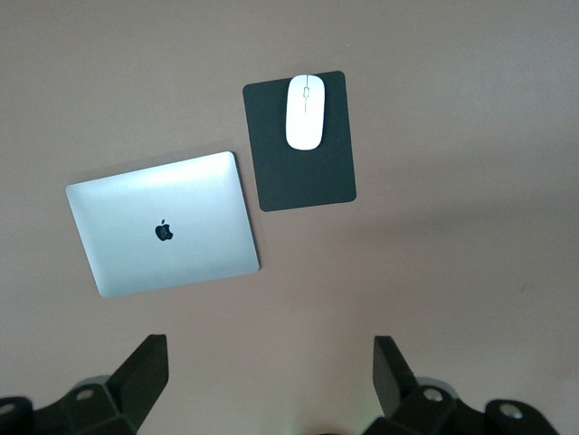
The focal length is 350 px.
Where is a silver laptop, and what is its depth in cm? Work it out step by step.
Location: (167, 226)
Endpoints: (149, 168), (174, 285)
Apparent span = sqrt((174 - 149)**2 + (285 - 168)**2) = 120 px
Real span ~ 21.0 cm
Distance from the camera = focal length * real span / apparent span = 350 * 21.0 / 120 = 61.2 cm
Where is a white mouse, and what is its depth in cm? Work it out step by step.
Location: (306, 91)
Endpoints: (303, 150), (307, 75)
Apparent span = sqrt((307 - 303)**2 + (150 - 75)**2) = 75 px
Real span ~ 11.3 cm
Distance from the camera = focal length * real span / apparent span = 350 * 11.3 / 75 = 52.7 cm
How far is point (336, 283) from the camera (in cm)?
62.3
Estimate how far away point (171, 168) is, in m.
0.585
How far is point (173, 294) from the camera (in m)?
0.643
